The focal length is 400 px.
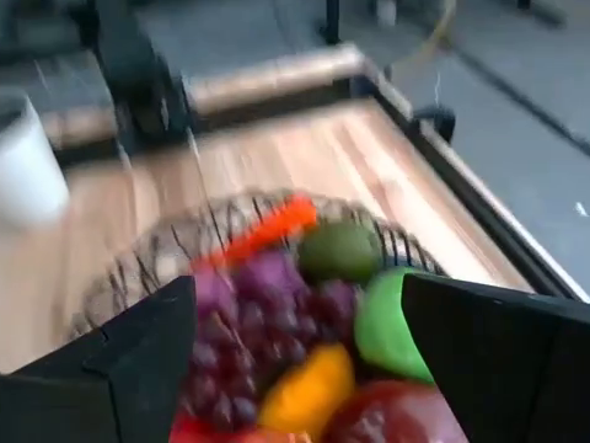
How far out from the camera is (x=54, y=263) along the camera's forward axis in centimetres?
47.2

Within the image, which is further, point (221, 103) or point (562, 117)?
point (562, 117)

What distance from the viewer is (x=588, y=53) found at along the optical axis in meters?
2.55

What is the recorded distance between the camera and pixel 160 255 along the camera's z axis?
376 mm

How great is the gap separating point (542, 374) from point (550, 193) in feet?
6.55

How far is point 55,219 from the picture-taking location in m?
0.52

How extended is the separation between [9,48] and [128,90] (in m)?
0.46

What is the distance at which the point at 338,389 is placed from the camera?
0.842ft

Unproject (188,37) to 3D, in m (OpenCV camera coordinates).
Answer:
(-0.817, -1.406, 2.983)

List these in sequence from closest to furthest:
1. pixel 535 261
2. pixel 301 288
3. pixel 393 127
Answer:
pixel 301 288, pixel 535 261, pixel 393 127

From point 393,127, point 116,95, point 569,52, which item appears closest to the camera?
point 116,95

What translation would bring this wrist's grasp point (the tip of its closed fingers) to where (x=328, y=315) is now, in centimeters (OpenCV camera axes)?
(2.2, 5.0, 18.6)

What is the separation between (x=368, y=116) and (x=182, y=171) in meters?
0.31

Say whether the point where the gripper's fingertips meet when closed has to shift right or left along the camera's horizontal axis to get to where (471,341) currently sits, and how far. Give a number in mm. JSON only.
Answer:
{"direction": "right", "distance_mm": 33}

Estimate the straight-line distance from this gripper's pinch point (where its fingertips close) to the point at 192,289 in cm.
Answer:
3.0

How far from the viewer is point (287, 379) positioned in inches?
10.17

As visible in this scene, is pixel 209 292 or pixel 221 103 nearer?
pixel 209 292

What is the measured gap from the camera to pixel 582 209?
5.574 ft

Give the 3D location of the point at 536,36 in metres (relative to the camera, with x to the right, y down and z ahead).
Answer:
(1.580, -1.217, 2.734)

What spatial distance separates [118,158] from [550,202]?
68.78 inches

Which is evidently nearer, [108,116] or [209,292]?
[209,292]

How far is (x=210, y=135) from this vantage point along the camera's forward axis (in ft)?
2.08

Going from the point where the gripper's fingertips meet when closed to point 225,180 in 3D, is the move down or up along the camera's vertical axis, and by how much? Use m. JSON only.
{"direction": "up", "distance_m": 0.077}

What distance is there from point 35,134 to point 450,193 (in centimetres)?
52.8

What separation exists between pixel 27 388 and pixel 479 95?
102.49 inches

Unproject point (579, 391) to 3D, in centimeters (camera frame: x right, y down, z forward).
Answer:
(4.0, 2.4, 5.8)

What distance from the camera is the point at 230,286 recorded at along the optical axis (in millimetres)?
324
